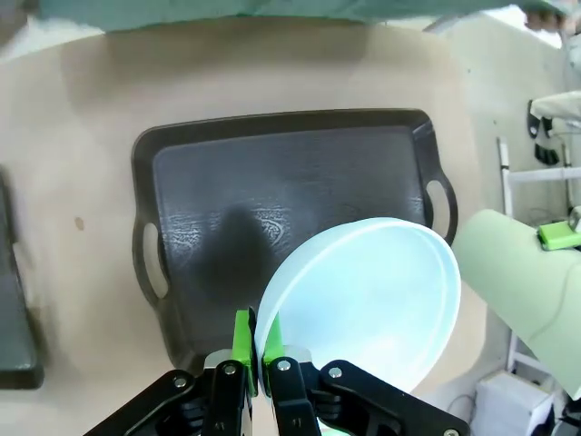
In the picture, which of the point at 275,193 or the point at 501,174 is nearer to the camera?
the point at 275,193

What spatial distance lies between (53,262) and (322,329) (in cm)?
33.9

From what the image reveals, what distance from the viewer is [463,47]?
1527 mm

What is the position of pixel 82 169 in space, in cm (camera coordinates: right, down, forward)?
(-23.6, -6.5, 33.3)

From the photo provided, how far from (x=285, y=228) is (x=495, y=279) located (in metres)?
0.25

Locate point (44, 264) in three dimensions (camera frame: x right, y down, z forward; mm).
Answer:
(-290, 48, 324)

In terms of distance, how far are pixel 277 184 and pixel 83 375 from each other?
0.35 metres

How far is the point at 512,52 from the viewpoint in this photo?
1.66m

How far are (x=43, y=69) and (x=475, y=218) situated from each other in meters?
0.51

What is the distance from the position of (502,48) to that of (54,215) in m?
2.47

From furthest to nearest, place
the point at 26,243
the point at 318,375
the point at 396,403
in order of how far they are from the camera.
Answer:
the point at 26,243 > the point at 318,375 > the point at 396,403

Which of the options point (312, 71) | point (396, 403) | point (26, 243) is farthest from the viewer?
point (312, 71)

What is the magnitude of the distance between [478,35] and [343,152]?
1968mm

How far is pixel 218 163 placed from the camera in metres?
0.37

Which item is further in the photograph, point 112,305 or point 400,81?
point 400,81

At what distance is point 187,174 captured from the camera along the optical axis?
1.190 feet

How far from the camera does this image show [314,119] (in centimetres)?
38.3

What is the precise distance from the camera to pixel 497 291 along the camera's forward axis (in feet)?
0.62

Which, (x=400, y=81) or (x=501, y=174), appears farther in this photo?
(x=501, y=174)

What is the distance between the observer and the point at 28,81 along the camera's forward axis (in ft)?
1.00

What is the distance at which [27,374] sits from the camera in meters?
0.31

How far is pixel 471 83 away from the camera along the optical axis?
1544mm

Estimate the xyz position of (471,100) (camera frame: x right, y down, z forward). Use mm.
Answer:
(1052, -696, 1543)
